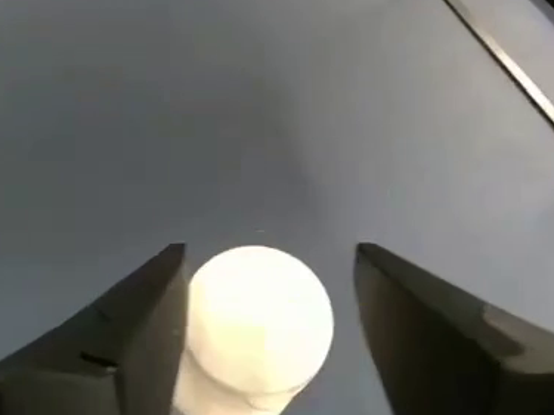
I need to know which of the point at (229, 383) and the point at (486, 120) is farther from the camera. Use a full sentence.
As for the point at (229, 383) and the point at (486, 120), the farther away is the point at (486, 120).

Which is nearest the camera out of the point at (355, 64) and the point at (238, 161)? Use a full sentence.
Depth-wise, of the point at (355, 64) and the point at (238, 161), the nearer is the point at (238, 161).

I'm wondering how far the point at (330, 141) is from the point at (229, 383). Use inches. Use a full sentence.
A string stretched from the point at (229, 383) to the point at (330, 141) would measure 7.2in.

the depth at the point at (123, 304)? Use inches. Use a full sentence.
The distance between the lens and the point at (123, 304) is 2.9in.

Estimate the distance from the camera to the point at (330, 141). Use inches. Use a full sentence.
Along the camera's viewing axis, the point at (330, 141) is 10.8in out.

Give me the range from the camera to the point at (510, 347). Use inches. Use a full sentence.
Measured from the camera, the point at (510, 347) is 2.6in away.

